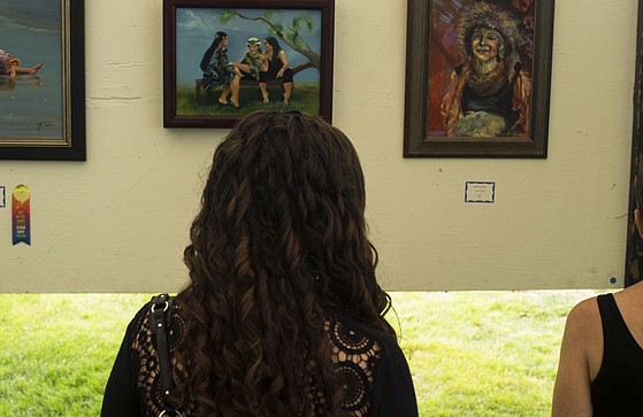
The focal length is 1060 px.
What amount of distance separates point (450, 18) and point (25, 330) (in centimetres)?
556

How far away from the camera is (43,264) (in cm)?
373

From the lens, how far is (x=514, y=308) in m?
9.04

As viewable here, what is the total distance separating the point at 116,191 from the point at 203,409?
6.81 feet

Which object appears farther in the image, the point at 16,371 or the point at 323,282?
the point at 16,371

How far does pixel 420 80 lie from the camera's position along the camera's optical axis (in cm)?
373

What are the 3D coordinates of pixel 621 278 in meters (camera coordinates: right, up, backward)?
(1.11, -0.26, -3.98)

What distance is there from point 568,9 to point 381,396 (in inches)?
93.8

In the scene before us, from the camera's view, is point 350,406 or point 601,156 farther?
point 601,156

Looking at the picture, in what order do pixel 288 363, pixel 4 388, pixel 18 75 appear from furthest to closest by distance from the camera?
pixel 4 388 > pixel 18 75 > pixel 288 363

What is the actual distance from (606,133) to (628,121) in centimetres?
9

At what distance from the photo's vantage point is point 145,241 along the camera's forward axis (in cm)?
375

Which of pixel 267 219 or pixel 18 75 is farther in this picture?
pixel 18 75

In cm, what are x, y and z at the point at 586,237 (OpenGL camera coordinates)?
(97, -11, -392)

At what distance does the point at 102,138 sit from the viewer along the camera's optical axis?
145 inches

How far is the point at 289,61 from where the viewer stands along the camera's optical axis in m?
3.66

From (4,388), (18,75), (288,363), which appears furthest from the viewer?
(4,388)

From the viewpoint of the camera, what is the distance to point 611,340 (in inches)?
87.7

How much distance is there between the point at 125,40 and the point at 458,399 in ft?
13.3

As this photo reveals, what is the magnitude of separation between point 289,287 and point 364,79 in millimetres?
2068

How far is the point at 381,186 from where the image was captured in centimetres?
380

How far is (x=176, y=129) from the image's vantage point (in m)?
3.69

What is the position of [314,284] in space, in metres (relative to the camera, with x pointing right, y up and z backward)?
(-0.01, -0.13, -1.79)
